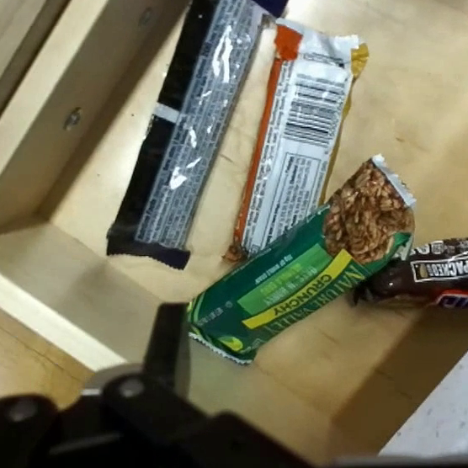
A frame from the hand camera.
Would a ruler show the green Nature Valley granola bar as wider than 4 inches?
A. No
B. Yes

A.

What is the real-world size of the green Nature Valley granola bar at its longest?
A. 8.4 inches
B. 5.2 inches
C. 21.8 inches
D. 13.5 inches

B.

